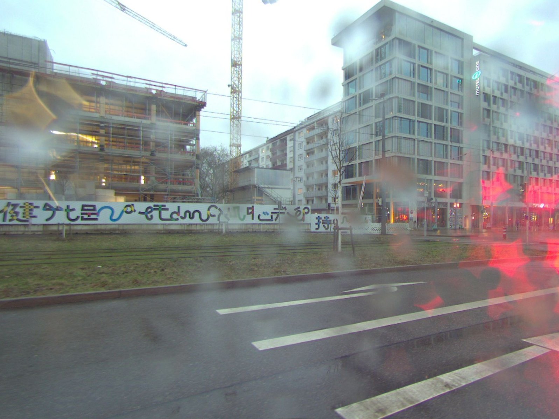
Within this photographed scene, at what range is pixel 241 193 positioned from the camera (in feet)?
185

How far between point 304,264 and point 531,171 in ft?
265

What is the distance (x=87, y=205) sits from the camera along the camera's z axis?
3317 cm

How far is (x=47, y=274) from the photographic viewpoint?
8.15 meters

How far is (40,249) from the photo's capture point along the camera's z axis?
15127mm

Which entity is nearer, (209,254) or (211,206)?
(209,254)

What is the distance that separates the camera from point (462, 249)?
13625 mm

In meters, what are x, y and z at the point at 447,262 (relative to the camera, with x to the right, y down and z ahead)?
(4.97, 1.51, 9.92)

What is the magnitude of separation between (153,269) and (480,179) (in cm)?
6701

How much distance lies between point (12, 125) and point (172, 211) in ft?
60.8

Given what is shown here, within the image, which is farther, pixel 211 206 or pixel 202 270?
pixel 211 206

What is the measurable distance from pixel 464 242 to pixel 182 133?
125ft

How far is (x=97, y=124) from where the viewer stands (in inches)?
1667

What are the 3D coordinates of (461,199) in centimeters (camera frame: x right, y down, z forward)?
(3383, -186, 6211)

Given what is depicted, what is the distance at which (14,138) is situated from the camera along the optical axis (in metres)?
37.1

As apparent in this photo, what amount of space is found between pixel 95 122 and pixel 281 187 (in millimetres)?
26091

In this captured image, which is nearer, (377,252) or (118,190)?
(377,252)

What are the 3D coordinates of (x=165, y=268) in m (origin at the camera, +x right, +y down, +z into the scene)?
(-3.00, 1.52, 9.31)

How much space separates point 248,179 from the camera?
5395cm

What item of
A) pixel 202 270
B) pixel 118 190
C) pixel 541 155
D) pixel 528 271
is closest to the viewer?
pixel 528 271

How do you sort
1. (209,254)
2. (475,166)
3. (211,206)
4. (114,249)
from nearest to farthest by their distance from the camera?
1. (209,254)
2. (114,249)
3. (211,206)
4. (475,166)

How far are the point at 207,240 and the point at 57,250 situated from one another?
7109 millimetres

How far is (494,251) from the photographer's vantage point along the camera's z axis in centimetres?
1266
